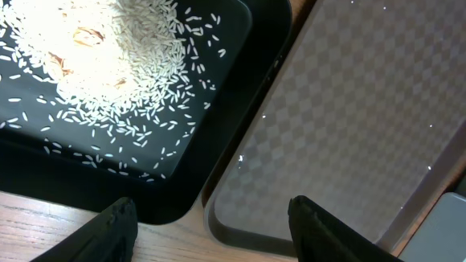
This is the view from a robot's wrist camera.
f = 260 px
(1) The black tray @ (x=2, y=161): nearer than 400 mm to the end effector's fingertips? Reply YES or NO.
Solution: YES
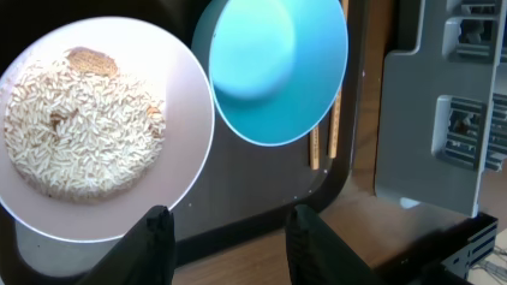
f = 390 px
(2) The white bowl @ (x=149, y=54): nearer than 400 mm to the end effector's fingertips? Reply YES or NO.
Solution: YES
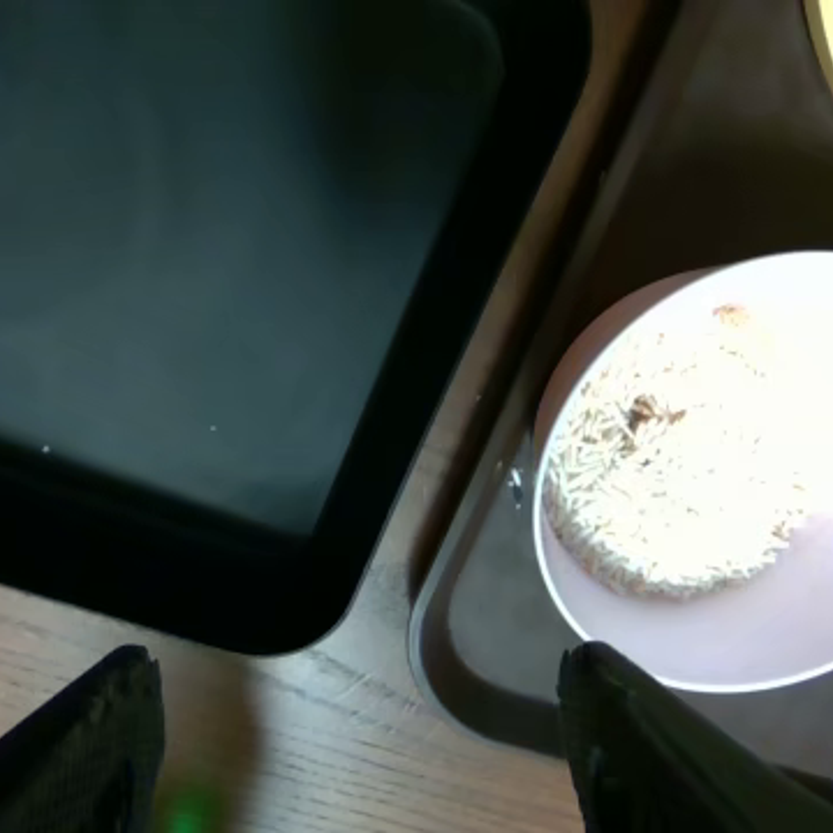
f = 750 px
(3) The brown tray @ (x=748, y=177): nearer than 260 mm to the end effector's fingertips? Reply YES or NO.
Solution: YES
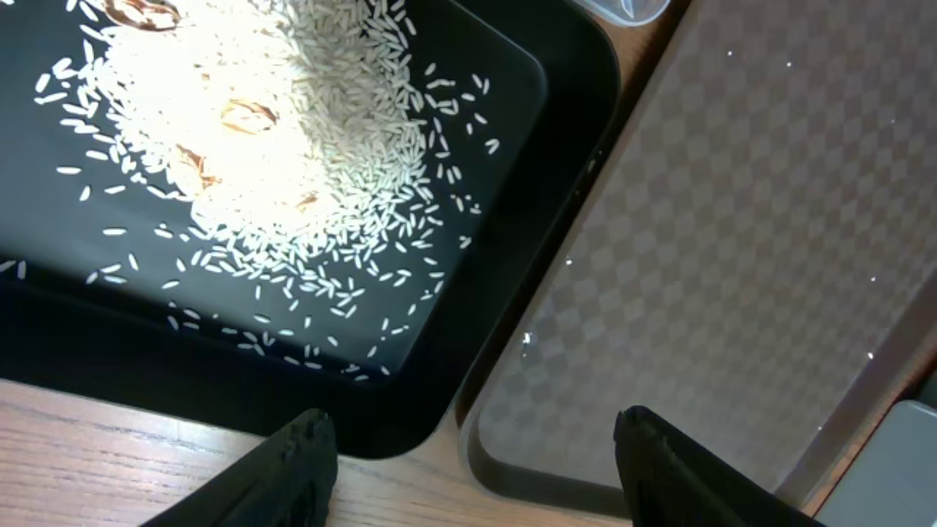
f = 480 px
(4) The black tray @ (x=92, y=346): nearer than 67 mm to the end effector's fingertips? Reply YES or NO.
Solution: NO
